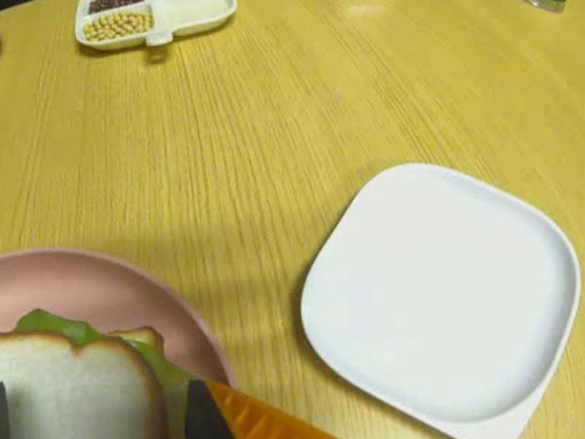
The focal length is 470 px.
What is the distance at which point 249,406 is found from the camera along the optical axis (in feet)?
0.44

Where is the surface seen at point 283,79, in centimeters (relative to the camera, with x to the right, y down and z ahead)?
(-0.1, -12.0, 34.5)

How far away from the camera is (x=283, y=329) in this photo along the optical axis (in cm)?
23.2

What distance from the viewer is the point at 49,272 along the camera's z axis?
0.726 ft

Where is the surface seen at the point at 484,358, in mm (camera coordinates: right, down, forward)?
(109, 79, 224)

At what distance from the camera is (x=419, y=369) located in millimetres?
221

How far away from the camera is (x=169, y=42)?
38.1 cm

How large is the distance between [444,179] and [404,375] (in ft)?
0.43

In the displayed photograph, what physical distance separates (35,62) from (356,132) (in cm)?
31.0

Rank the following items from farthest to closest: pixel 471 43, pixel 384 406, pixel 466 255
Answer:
pixel 471 43 → pixel 466 255 → pixel 384 406

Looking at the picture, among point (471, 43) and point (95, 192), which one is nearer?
point (95, 192)

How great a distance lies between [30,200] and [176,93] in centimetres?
14.5

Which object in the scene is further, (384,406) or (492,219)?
(492,219)

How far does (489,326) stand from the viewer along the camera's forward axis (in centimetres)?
23.5

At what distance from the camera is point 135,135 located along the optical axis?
12.39 inches

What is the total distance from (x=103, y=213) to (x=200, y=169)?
0.07 metres

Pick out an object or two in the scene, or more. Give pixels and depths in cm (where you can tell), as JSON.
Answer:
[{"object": "ruffled green leafy greens", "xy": [66, 325]}, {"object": "round light-wood table", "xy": [259, 117], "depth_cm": 32.2}]

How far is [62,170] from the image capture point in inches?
11.57
